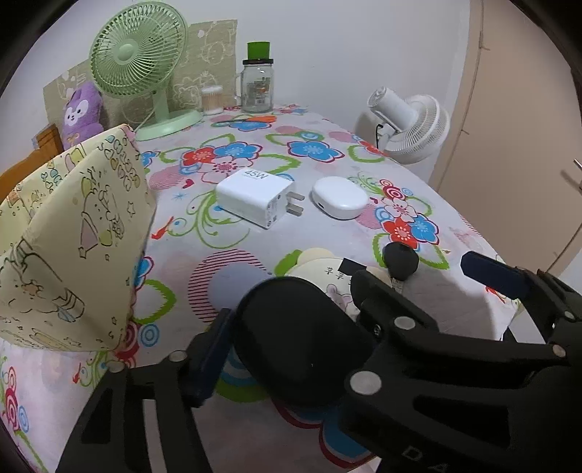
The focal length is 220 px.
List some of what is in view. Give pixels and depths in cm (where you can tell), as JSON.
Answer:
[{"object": "white fan", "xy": [411, 127], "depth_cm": 56.0}, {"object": "green fan", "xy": [142, 61]}, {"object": "swab box", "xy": [212, 99], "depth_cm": 42.8}, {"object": "glass jar", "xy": [257, 87]}, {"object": "flowered table", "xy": [204, 287], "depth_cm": 14.3}, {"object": "white oval earbud case", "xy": [340, 198], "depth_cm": 18.9}]

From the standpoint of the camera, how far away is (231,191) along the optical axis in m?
0.176

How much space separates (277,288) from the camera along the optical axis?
11.6cm

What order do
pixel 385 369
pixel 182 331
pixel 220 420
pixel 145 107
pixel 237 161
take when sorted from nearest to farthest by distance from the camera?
pixel 385 369 < pixel 220 420 < pixel 182 331 < pixel 237 161 < pixel 145 107

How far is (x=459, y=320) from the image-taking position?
13.1cm

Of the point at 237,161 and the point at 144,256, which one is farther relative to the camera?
the point at 237,161

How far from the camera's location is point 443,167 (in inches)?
37.61

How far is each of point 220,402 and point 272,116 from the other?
50.5 centimetres

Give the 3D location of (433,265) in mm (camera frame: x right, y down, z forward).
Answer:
(121, 10, 166)

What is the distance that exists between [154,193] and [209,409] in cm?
22.9

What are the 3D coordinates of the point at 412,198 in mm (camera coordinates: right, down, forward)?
(140, -66, 232)

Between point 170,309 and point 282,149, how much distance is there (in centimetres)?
25.4

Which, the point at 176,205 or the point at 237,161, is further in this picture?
the point at 237,161

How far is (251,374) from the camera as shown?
0.108 metres

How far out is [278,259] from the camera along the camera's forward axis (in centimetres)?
16.2

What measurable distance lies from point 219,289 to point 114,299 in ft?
0.232

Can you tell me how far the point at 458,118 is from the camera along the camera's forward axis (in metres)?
0.732

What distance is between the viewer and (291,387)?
85 mm
